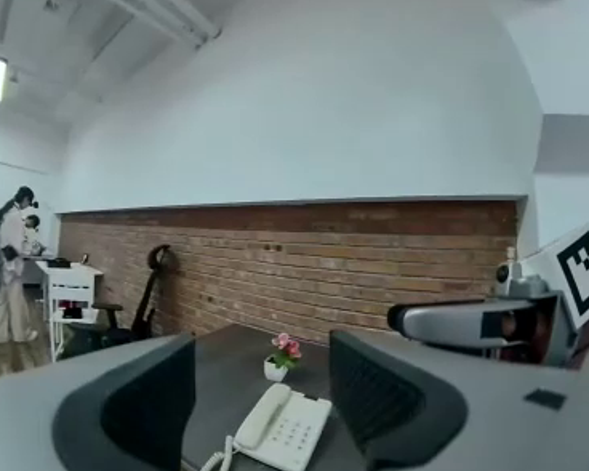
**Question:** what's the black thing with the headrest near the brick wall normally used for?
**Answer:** It's an office chair, used for sitting at a desk.

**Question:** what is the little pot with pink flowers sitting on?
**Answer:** It's on the dark tabletop, just behind the telephone.

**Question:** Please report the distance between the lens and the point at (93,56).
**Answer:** Roughly 1.689 meters.

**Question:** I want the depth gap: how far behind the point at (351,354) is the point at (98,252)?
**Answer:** The point at (98,252) is farther by 2.157 meters.

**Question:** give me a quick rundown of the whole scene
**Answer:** The gripper's two dark fingers point at a dark table holding a cream corded telephone and a small white pot of pink flowers. Behind it is a brick wall with a plain white wall above. On the left there's a black office chair, a white cart or table with items on it, and people standing further back.

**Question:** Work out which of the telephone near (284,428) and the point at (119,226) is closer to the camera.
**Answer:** The telephone near (284,428), it seems.

